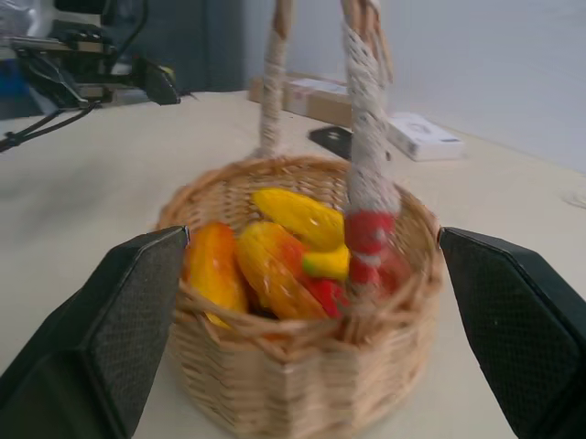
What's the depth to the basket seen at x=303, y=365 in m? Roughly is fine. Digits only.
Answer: 0.16
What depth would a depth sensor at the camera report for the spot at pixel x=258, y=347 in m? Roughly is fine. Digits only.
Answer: 0.16
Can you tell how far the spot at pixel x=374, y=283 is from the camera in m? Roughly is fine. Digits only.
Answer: 0.15
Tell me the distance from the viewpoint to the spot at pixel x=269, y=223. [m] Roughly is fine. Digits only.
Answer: 0.27
